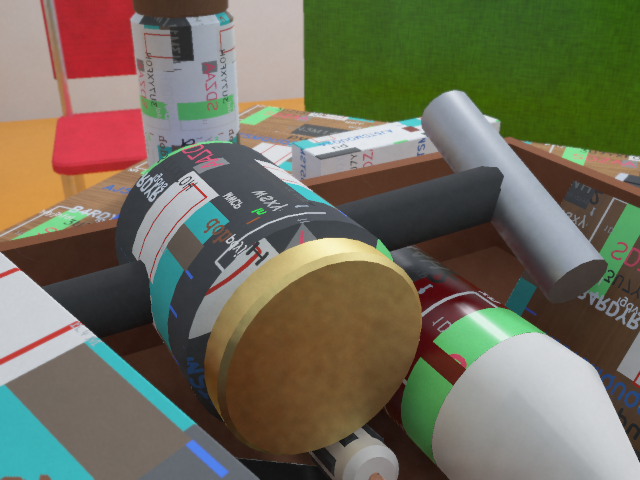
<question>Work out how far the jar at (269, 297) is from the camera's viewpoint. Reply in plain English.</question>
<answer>The photo places the jar at (269, 297) at a depth of 20.2 cm.</answer>
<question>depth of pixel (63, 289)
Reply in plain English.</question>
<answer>The estimated depth of pixel (63, 289) from the camera is 24.6 cm.</answer>
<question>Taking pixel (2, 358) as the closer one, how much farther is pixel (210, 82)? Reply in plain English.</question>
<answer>Depth-wise, pixel (210, 82) exceeds pixel (2, 358) by 36.3 cm.</answer>
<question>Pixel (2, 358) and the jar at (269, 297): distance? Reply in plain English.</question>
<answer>Taking depth into account, pixel (2, 358) and the jar at (269, 297) are 8.0 cm apart.</answer>
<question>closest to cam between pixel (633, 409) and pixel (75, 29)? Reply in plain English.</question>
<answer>Checking pixel (633, 409) against pixel (75, 29), the one with less depth is pixel (633, 409).</answer>
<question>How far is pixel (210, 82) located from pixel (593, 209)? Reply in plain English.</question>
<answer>Between pixel (210, 82) and pixel (593, 209), the distance is 30.3 cm.</answer>
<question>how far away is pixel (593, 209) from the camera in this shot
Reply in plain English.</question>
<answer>The camera sees pixel (593, 209) at a depth of 30.0 cm.</answer>
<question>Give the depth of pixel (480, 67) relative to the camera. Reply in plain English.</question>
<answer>Along the camera's viewing axis, pixel (480, 67) is 79.4 cm out.</answer>
